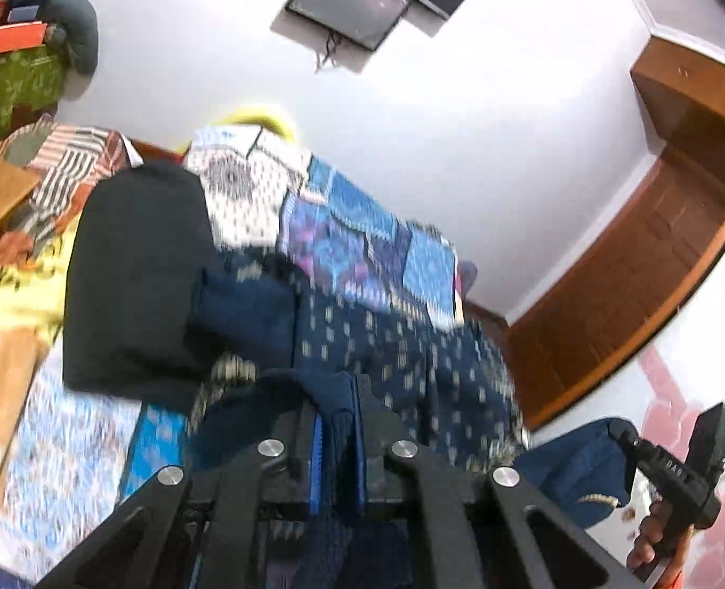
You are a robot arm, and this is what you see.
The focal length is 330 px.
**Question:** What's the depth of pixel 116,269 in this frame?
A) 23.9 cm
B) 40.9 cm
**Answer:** A

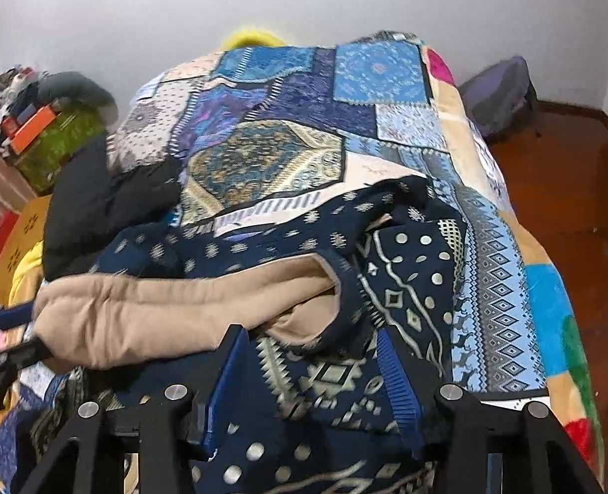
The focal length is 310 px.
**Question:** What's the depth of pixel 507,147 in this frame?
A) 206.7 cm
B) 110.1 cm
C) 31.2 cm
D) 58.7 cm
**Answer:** B

